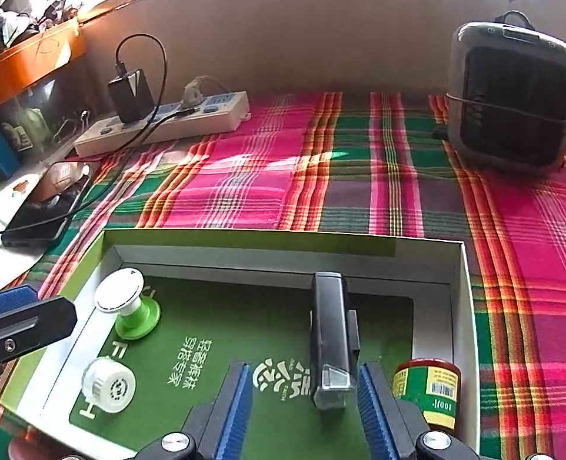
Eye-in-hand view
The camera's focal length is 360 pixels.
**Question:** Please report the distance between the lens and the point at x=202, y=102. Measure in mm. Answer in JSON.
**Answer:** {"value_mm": 455}

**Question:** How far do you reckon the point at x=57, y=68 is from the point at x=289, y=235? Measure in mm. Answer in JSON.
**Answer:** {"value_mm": 576}

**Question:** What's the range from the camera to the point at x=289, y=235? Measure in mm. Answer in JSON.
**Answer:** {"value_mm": 209}

